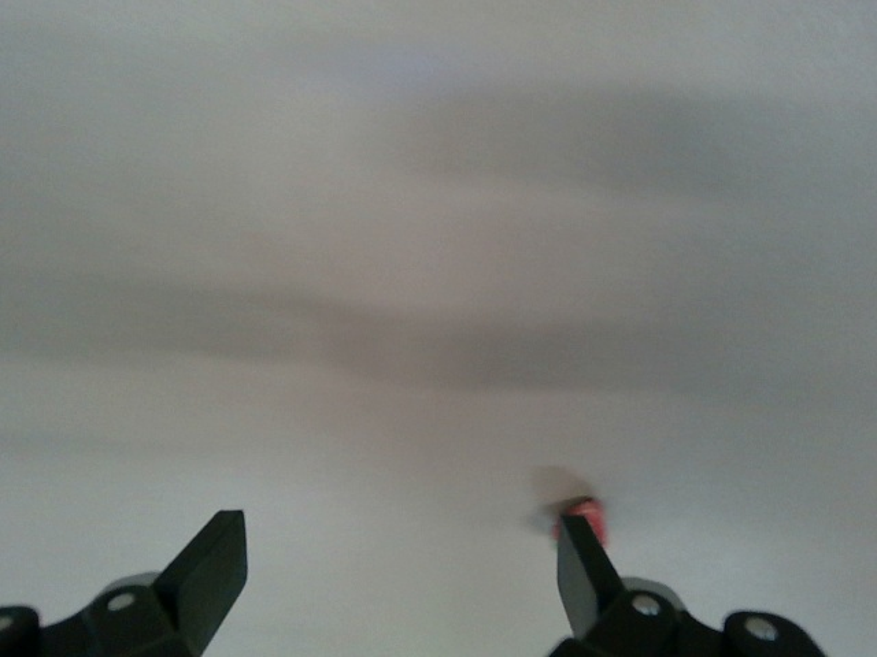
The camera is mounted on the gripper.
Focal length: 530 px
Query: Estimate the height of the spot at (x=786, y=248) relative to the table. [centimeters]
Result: 0.0 centimetres
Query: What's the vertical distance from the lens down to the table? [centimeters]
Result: 22.9 centimetres
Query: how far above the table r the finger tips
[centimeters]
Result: 11.7 centimetres
